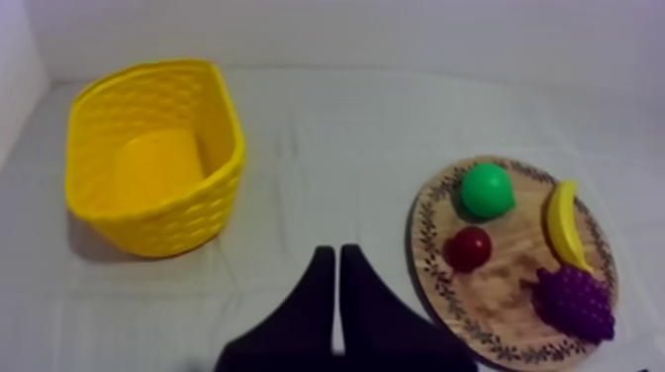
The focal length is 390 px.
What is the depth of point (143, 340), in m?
0.35
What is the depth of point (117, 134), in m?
0.46
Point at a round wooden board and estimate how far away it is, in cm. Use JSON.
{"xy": [479, 301], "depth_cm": 41.5}
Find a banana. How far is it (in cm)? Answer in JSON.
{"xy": [562, 229], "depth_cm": 46.0}
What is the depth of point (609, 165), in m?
0.61
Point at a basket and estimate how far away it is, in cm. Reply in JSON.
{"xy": [155, 143], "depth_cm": 49.6}
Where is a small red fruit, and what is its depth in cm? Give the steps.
Pixel: (467, 248)
Endpoints: (451, 265), (487, 233)
Span in pixels = √((487 − 451)² + (265 − 233)²) = 48 px
Real span ≈ 5.6 cm
Distance = focal length × real span / span in pixels = 390 × 5.6 / 48 = 45.5 cm
